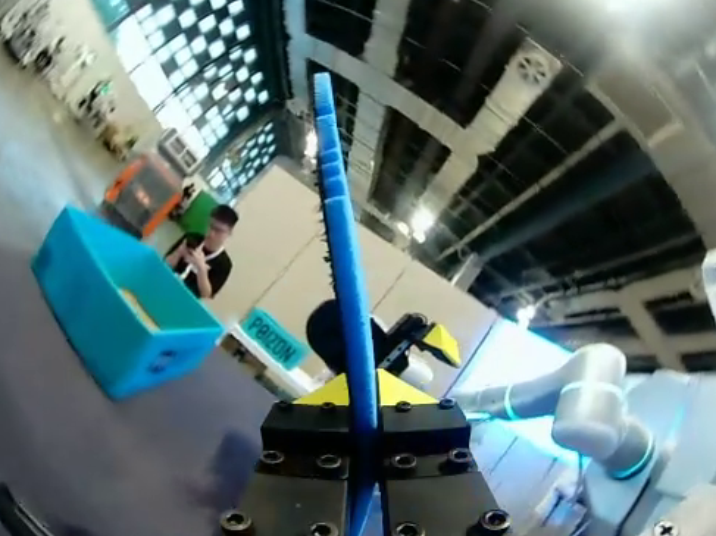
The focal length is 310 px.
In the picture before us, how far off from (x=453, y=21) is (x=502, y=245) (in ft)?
14.788

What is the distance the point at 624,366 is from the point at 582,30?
436.9 cm

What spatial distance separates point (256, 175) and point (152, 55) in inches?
168.90

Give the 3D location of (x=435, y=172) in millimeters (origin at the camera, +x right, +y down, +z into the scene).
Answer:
(1689, -2070, 6382)

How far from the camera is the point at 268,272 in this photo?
2.521 m

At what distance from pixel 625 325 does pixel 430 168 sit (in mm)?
5945

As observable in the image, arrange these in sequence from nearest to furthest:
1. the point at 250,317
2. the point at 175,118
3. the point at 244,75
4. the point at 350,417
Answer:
the point at 350,417, the point at 250,317, the point at 175,118, the point at 244,75

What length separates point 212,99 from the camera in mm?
5751

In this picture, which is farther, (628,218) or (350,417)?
(628,218)

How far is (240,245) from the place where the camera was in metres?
2.588

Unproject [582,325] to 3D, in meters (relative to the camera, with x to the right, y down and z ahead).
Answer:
(5.448, 1.480, 6.045)

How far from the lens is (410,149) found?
6.447m

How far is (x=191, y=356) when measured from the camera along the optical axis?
57.4cm

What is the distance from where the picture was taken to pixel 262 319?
1.780 meters

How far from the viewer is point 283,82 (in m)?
6.617

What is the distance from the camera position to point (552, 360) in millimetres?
1688

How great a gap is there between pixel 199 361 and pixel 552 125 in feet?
17.576

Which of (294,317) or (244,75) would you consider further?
(244,75)

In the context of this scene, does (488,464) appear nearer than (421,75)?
Yes

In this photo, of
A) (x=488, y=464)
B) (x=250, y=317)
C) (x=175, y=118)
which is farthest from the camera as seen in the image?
(x=175, y=118)

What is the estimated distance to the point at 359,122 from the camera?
20.924ft

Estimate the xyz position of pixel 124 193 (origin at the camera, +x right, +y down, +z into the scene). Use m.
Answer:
(-2.609, -0.787, 2.661)

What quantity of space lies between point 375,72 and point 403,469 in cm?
613.5
